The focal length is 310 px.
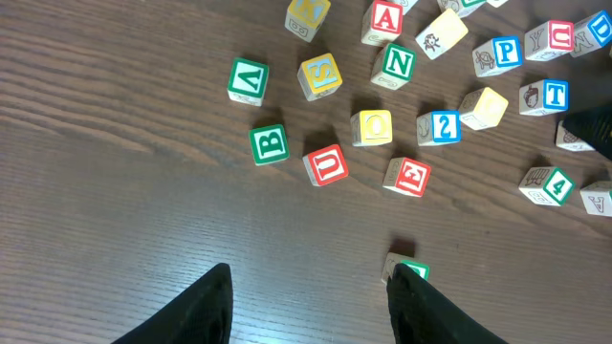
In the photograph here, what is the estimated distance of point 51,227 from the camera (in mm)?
264

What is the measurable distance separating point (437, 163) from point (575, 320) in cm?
24.4

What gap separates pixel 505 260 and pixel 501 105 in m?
0.17

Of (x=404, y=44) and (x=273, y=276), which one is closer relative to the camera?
(x=273, y=276)

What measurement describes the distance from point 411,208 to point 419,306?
0.26 metres

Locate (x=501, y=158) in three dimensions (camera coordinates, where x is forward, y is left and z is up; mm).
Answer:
(337, -211, 16)

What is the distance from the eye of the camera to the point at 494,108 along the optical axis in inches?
11.91

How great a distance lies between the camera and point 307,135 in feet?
0.99

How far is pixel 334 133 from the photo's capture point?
0.31 m

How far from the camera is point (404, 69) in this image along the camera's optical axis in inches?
11.33

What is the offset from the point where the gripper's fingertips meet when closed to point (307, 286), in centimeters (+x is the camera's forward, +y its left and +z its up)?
(20.4, 0.0, -7.6)

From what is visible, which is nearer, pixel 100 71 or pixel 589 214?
pixel 100 71

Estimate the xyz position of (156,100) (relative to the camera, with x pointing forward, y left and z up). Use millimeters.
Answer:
(280, 138, 65)

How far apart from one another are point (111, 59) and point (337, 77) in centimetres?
20.2

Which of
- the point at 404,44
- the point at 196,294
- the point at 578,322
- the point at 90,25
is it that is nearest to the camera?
the point at 196,294

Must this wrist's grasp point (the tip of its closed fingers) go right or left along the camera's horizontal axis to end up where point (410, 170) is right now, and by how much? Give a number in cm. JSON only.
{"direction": "right", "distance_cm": 9.5}

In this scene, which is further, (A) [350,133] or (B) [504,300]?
(B) [504,300]

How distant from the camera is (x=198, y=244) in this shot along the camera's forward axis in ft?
0.93

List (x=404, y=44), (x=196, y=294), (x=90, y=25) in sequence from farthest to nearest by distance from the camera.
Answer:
1. (x=404, y=44)
2. (x=90, y=25)
3. (x=196, y=294)

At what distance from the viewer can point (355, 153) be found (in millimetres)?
310

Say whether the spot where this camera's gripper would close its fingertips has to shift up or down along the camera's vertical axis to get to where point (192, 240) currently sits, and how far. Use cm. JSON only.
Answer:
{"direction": "down", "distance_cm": 2.8}

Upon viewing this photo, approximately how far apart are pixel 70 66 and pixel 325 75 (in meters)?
0.22

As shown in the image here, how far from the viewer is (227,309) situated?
3.58 inches

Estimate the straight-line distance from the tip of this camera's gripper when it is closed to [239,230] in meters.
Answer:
0.21

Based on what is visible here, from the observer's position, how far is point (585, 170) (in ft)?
1.16

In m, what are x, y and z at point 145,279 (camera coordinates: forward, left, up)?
(0.276, 0.145, -0.096)

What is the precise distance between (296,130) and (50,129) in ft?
0.70
